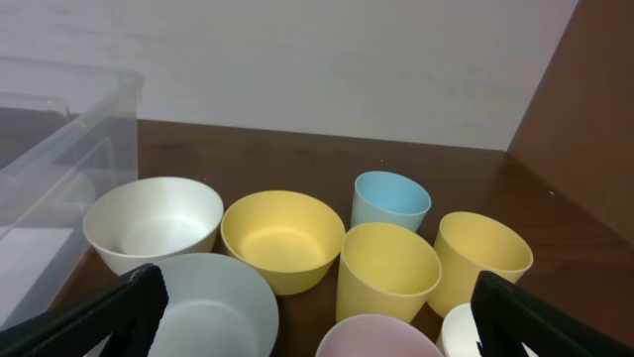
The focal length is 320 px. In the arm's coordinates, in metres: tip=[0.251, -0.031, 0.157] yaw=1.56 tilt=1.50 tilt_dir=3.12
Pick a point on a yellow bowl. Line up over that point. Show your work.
Yellow bowl: pixel (282, 229)
Going straight down, the gripper lands: below the picture
Offset right in the picture ~ -0.022 m
Offset up in the picture ~ 0.226 m
Picture right, in the arm's axes = (cos(yaw), sin(yaw)) = (cos(1.56), sin(1.56)) = (0.011, 1.000)
Picture up, in the arm's axes = (-sin(yaw), cos(yaw)) = (-1.000, 0.011)
Move = offset right * picture right + offset up * picture up = -0.022 * (0.011, 1.000) + 0.226 * (-1.000, 0.011) = (-0.226, -0.020) m
Target = tip + move = (0.251, -0.031) + (-0.226, -0.020) = (0.025, -0.051) m
Distance to move = sqrt((-0.226)**2 + (-0.020)**2) = 0.227 m
Already lined up (within 0.02 m)? 0.227 >= 0.02, so no
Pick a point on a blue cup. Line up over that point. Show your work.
Blue cup: pixel (392, 199)
Going straight down, the gripper lands: below the picture
Offset right in the picture ~ 0.096 m
Offset up in the picture ~ 0.232 m
Picture right, in the arm's axes = (cos(yaw), sin(yaw)) = (cos(1.56), sin(1.56)) = (0.011, 1.000)
Picture up, in the arm's axes = (-sin(yaw), cos(yaw)) = (-1.000, 0.011)
Move = offset right * picture right + offset up * picture up = 0.096 * (0.011, 1.000) + 0.232 * (-1.000, 0.011) = (-0.231, 0.099) m
Target = tip + move = (0.251, -0.031) + (-0.231, 0.099) = (0.020, 0.068) m
Distance to move = sqrt((-0.231)**2 + 0.099**2) = 0.251 m
Already lined up (within 0.02 m)? 0.251 >= 0.02, so no
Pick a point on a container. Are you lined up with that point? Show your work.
Container: pixel (66, 103)
Going straight down, the gripper lands: below the picture
Offset right in the picture ~ -0.273 m
Offset up in the picture ~ 0.281 m
Picture right, in the arm's axes = (cos(yaw), sin(yaw)) = (cos(1.56), sin(1.56)) = (0.011, 1.000)
Picture up, in the arm's axes = (-sin(yaw), cos(yaw)) = (-1.000, 0.011)
Move = offset right * picture right + offset up * picture up = -0.273 * (0.011, 1.000) + 0.281 * (-1.000, 0.011) = (-0.284, -0.270) m
Target = tip + move = (0.251, -0.031) + (-0.284, -0.270) = (-0.033, -0.301) m
Distance to move = sqrt((-0.284)**2 + (-0.270)**2) = 0.392 m
Lined up (within 0.02 m)? 0.392 >= 0.02, so no
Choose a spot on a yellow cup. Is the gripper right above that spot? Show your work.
Yellow cup: pixel (390, 269)
Going straight down, the gripper lands: below the picture
Offset right in the picture ~ 0.078 m
Offset up in the picture ~ 0.143 m
Picture right, in the arm's axes = (cos(yaw), sin(yaw)) = (cos(1.56), sin(1.56)) = (0.011, 1.000)
Picture up, in the arm's axes = (-sin(yaw), cos(yaw)) = (-1.000, 0.011)
Move = offset right * picture right + offset up * picture up = 0.078 * (0.011, 1.000) + 0.143 * (-1.000, 0.011) = (-0.142, 0.080) m
Target = tip + move = (0.251, -0.031) + (-0.142, 0.080) = (0.109, 0.049) m
Distance to move = sqrt((-0.142)**2 + 0.080**2) = 0.163 m
Lined up (within 0.02 m)? 0.163 >= 0.02, so no
